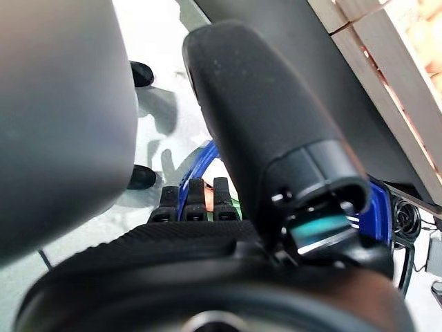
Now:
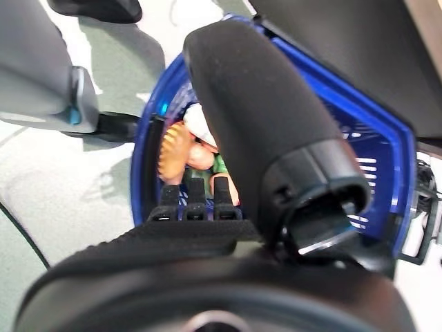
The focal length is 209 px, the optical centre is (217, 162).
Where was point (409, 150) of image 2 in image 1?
[385, 204]
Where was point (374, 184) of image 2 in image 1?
hidden
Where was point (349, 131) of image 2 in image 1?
hidden
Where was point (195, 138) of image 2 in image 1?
hidden
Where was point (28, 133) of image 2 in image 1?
hidden
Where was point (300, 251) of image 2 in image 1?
on the gripper
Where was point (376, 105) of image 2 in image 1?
hidden
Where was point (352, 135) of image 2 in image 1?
hidden
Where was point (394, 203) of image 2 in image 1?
hidden
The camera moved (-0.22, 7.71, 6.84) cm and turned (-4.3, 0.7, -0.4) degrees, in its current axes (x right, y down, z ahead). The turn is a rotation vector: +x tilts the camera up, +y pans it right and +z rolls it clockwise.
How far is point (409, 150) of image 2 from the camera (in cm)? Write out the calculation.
Match in image 1: (385, 204)
Lens distortion: small
With the camera's turn undone = (385, 204) rotated by (4.3, -0.7, 0.4) degrees = (379, 189)
Disparity in y = 189 - 150 = 39 px
Pixels from centre = 189 - 162 = 27 px
Depth = (focal length · move down - pixels from centre · move ahead) / disparity = (209 · 7.71 - 27 · 6.84) / 39 = (1611.39 - 184.68) / 39 = 1426.71 / 39 = 36.6 cm
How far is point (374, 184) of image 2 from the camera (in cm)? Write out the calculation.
Match in image 1: hidden, so can't triangulate
Depth by eye ≈ 40.9 cm
